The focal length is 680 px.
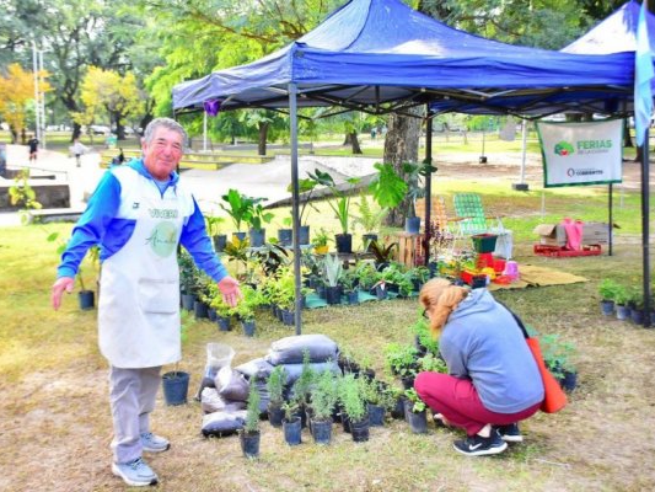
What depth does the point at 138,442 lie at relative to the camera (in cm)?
355

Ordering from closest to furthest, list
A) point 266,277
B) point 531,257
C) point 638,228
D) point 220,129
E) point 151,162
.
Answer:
point 151,162, point 266,277, point 531,257, point 638,228, point 220,129

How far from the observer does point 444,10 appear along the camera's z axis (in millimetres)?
11658

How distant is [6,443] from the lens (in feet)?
13.6

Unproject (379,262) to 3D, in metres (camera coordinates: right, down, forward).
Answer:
(0.64, 0.21, 8.49)

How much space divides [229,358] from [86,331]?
8.02ft

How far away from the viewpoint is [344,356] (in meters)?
4.98

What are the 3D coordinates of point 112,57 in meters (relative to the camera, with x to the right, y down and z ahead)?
(-16.35, -14.34, 51.71)

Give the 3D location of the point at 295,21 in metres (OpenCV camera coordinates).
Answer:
(-0.55, -3.85, 11.69)

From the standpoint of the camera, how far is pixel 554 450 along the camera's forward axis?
3953mm

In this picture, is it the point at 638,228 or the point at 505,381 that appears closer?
the point at 505,381

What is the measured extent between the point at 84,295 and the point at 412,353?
159 inches

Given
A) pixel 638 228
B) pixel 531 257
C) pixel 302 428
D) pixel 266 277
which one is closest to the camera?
pixel 302 428

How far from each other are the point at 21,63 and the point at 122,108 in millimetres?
7173

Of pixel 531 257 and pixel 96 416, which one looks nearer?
pixel 96 416

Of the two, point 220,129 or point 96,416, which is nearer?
point 96,416

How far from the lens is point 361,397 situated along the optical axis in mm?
4181

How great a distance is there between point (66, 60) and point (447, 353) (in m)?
53.3

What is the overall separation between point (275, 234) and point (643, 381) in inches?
307

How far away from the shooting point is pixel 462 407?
3738 millimetres

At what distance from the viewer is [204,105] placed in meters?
7.30

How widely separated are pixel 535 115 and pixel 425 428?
791 centimetres

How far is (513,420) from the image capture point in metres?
3.71
